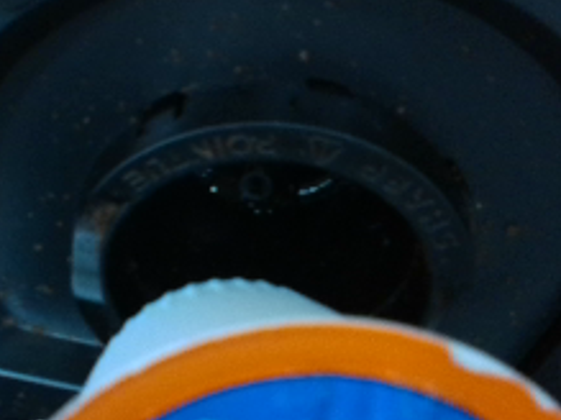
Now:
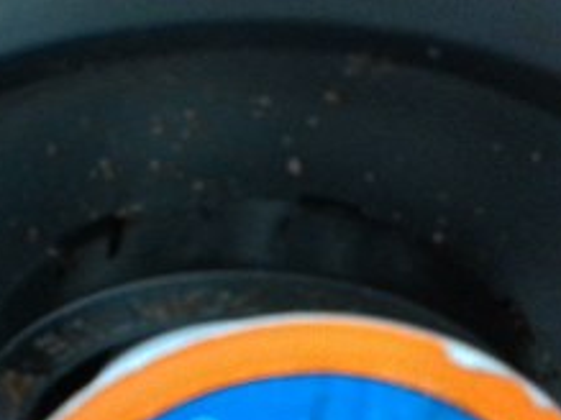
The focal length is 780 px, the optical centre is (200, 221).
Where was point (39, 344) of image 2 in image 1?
[125, 177]
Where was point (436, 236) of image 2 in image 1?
[400, 109]
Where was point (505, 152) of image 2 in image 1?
[444, 45]
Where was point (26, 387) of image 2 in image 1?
[110, 216]
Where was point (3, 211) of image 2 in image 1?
[102, 87]
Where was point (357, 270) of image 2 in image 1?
[344, 126]
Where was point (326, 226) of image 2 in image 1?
[324, 99]
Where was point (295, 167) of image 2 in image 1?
[304, 57]
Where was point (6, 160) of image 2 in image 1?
[109, 47]
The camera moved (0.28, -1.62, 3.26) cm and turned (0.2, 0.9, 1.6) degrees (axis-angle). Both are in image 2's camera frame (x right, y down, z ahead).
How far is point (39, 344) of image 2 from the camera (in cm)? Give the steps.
In image 1: (125, 177)
Lens distortion: small
With the camera's turn undone = (125, 177) rotated by (-0.2, -0.9, -1.6) degrees = (111, 182)
Parallax in y = 182 - 344 = -162 px
Pixels from centre = 182 - 221 = -39 px
Depth = (focal length · move down - pixels from centre · move ahead) / parallax = (780 · (-1.62) - (-39) · 3.26) / (-162) = (-1263.6 - (-127.14)) / (-162) = -1136.46 / (-162) = 7.0 cm
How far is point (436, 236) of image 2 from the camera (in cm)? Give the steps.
In image 1: (400, 109)
Lens distortion: small
With the camera's turn undone = (400, 109) rotated by (-0.2, -0.9, -1.6) degrees = (384, 107)
Parallax in y = 107 - 236 = -129 px
Pixels from centre = 107 - 221 = -114 px
Depth = (focal length · move down - pixels from centre · move ahead) / parallax = (780 · (-1.62) - (-114) · 3.26) / (-129) = (-1263.6 - (-371.64)) / (-129) = -891.96 / (-129) = 6.9 cm
